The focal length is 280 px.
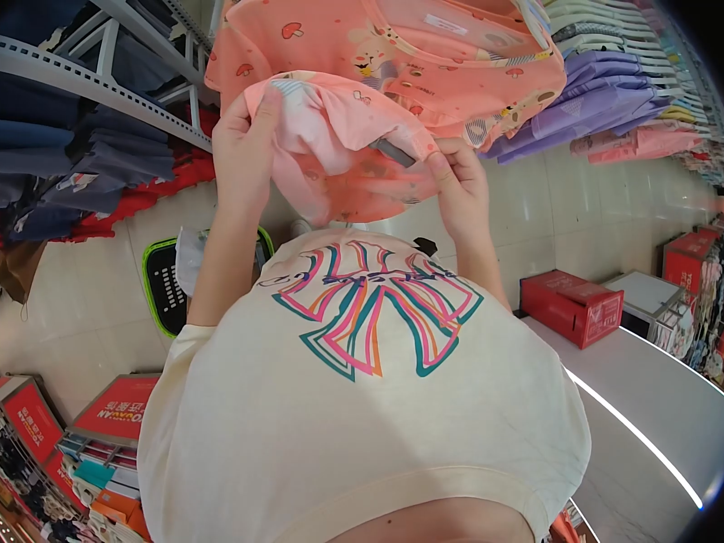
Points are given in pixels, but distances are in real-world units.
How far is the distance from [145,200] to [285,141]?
1109 mm

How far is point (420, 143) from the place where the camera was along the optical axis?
0.228 metres

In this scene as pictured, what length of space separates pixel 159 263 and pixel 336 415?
105.2 cm

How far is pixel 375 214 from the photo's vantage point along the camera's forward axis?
0.533m

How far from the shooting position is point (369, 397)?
0.503ft

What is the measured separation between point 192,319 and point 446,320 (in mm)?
255

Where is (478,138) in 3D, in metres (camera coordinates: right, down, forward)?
(0.201, -0.224, 0.403)

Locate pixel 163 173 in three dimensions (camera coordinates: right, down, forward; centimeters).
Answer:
(-53.5, -28.0, 58.4)

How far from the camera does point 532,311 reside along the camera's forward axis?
4.472 feet

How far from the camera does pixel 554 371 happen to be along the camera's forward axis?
181 millimetres

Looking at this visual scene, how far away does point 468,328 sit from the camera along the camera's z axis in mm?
194

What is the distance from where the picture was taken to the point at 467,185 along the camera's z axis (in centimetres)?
24.7

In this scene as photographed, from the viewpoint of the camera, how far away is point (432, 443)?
0.446 feet

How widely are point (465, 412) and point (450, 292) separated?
0.317 ft

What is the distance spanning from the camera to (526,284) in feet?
4.658

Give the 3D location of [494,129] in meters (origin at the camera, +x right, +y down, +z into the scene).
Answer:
(0.224, -0.234, 0.380)

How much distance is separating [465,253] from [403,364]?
18.0 cm
